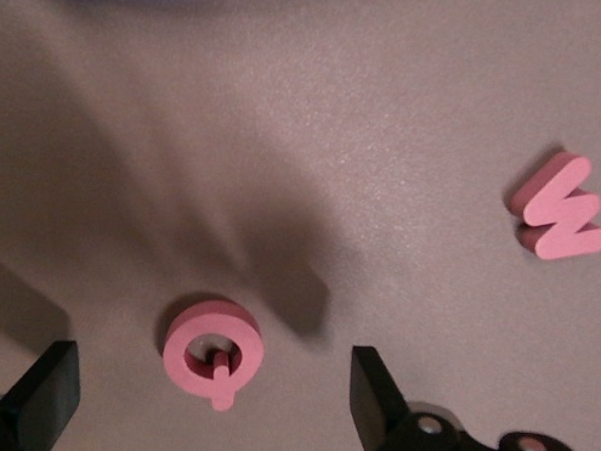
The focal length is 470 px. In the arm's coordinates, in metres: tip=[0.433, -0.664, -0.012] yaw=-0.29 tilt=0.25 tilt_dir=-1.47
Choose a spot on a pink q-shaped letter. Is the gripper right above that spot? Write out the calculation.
Pink q-shaped letter: at (214, 350)
Where the gripper would land: (215, 369)
Error right in the picture: about 0.000 m
Error up in the picture: about 0.011 m
Picture right, in the arm's axes = (cos(yaw), sin(yaw)) = (cos(-0.29), sin(-0.29)) = (0.958, -0.286)
Picture up, in the arm's axes = (-sin(yaw), cos(yaw)) = (0.286, 0.958)
Move = error right * picture right + error up * picture up = 0.000 * (0.958, -0.286) + 0.011 * (0.286, 0.958) = (0.003, 0.011) m
Goal = tip + move = (0.433, -0.664) + (0.003, 0.011) = (0.436, -0.653) m
Length of the move = sqrt(0.003^2 + 0.011^2) = 0.011 m
Lined up (within 0.02 m)? 0.011 < 0.02, so yes
